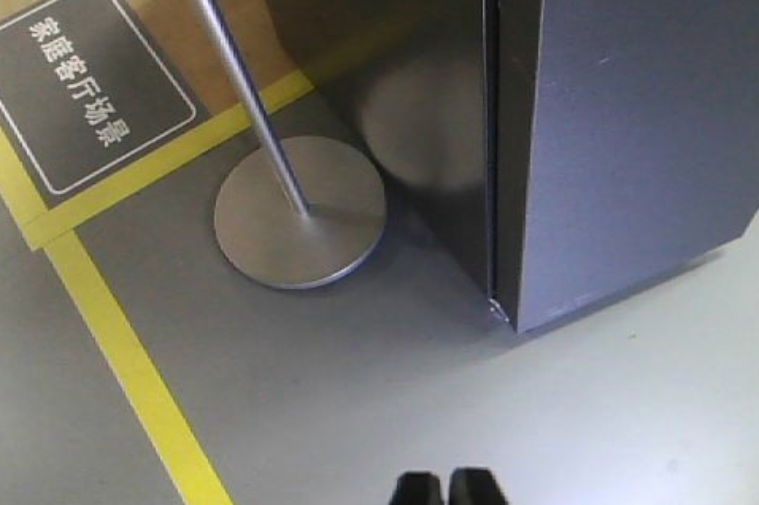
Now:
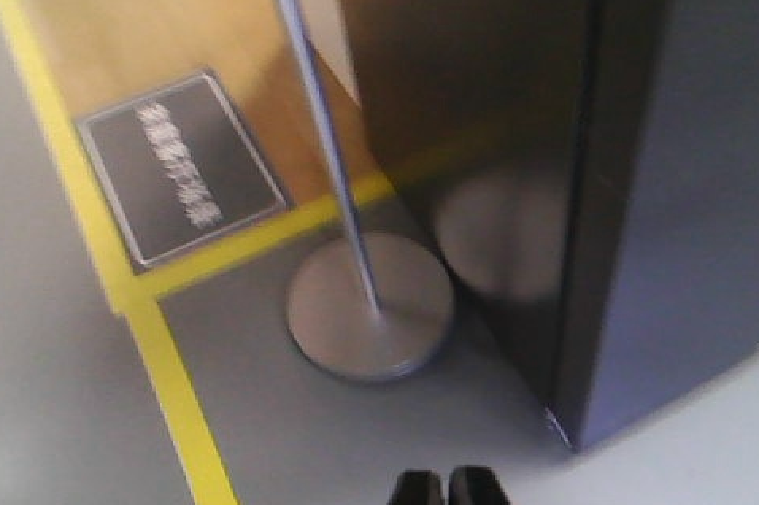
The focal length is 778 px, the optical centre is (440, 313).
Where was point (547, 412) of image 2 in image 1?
[490, 300]
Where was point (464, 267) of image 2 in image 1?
[393, 162]
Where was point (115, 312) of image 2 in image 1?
[33, 249]
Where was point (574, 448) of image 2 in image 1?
[517, 332]
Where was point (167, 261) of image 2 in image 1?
[81, 189]
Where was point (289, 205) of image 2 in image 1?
[204, 116]
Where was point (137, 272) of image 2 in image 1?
[50, 204]
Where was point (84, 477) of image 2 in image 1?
[29, 417]
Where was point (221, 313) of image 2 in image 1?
[146, 237]
